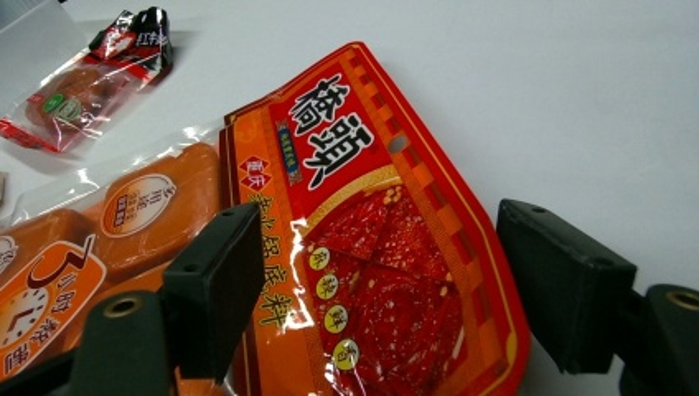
Guess how far the red seasoning packet at (371, 240) is from the lens. No need to be exact.
12 cm
How far off is the white table at (577, 91) from whoever took this picture? No need to be exact.
15 cm
From the camera, how far is the big orange bag at (106, 230)? No need to be exact.
16 cm
From the camera, how far is the point at (335, 109)? No need to be exact.
16 cm
In terms of distance from the camera, does the point at (632, 320) exceed the point at (589, 212)?
no
Kindly provide the distance between the big orange bag at (106, 230) and the white table at (577, 91). No need to be exact.
21 cm
